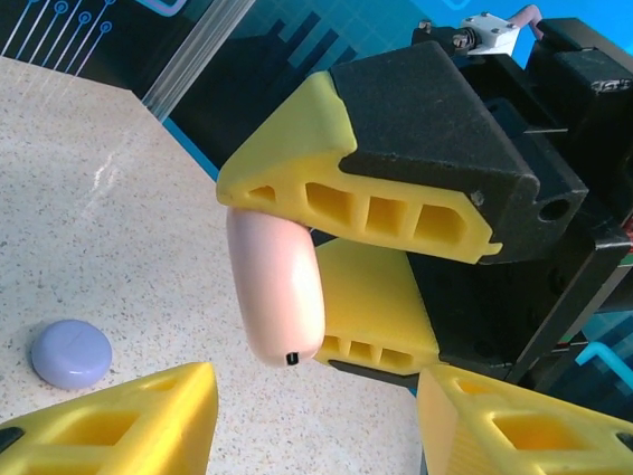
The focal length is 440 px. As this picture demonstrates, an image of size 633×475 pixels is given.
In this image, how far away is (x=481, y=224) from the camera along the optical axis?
8.8cm

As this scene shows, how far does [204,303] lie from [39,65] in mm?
404

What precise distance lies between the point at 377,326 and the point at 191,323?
1.030 ft

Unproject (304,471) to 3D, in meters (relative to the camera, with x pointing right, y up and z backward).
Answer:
(-0.010, -0.202, -0.379)

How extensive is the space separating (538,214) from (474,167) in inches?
0.73

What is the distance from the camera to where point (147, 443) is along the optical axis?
0.063 metres

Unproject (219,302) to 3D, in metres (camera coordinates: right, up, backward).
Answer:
(-0.104, -0.070, -0.470)

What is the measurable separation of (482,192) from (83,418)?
0.263ft

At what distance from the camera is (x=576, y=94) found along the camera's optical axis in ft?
0.324

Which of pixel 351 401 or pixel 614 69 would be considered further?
pixel 351 401

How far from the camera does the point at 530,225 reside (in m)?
0.089

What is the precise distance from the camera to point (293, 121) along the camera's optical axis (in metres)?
0.099

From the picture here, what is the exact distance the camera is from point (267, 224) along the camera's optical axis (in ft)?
0.334

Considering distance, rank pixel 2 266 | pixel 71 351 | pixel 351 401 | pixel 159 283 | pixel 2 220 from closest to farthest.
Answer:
pixel 71 351 → pixel 2 266 → pixel 2 220 → pixel 159 283 → pixel 351 401

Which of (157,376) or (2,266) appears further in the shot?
(2,266)

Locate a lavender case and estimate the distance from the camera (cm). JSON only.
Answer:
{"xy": [71, 353], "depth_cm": 27.6}

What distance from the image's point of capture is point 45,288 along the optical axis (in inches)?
12.67

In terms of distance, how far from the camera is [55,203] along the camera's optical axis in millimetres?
396
